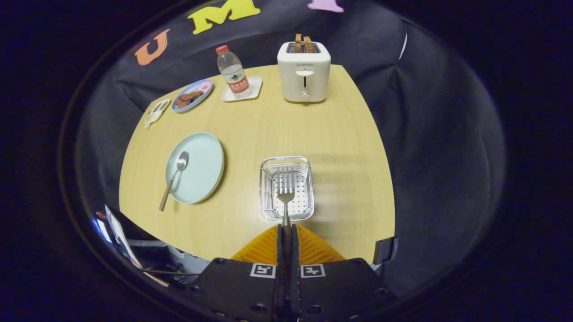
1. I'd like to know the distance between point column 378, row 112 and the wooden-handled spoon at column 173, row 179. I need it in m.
About 1.058 m.
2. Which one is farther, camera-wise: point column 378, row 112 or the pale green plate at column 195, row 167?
Point column 378, row 112 is the farther one.
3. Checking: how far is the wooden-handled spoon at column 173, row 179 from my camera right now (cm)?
Estimated at 31.0 cm.
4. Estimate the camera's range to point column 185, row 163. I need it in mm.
It's 328 mm away.
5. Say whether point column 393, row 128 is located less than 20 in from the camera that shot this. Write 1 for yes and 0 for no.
0
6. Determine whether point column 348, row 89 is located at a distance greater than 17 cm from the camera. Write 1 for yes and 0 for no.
1
